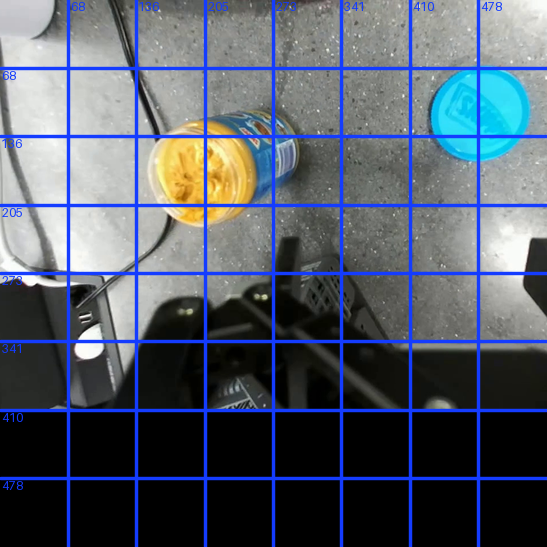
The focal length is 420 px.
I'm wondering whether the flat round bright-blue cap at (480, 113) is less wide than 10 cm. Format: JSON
{"result": true}

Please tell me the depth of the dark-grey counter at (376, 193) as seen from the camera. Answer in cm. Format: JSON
{"result_cm": 37.8}

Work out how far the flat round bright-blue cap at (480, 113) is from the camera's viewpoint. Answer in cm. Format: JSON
{"result_cm": 31.9}

